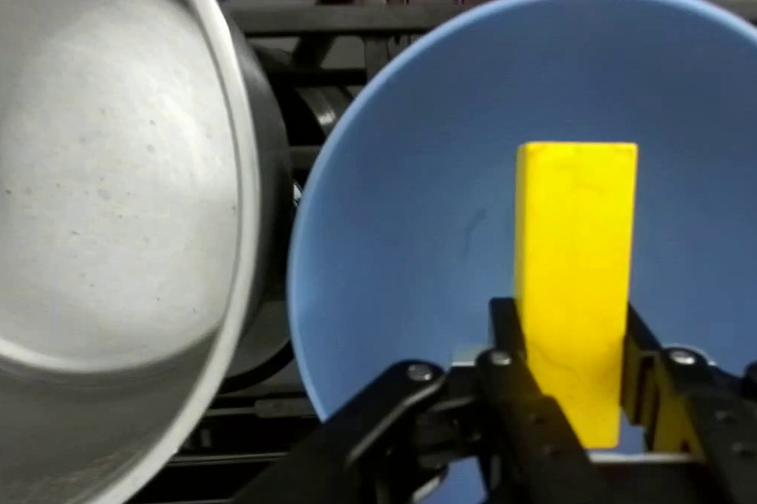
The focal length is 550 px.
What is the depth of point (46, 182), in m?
0.206
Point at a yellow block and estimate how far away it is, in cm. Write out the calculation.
Pixel: (577, 254)
Edge pixels: (515, 293), (628, 296)
Apparent span = √((628 - 515)² + (296 - 293)²) = 113 px
Actual span ≈ 3.0 cm
Distance from the camera = focal length · actual span / apparent span = 550 · 3.0 / 113 = 14.6 cm
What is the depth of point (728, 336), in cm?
20.8
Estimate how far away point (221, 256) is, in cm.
21.4
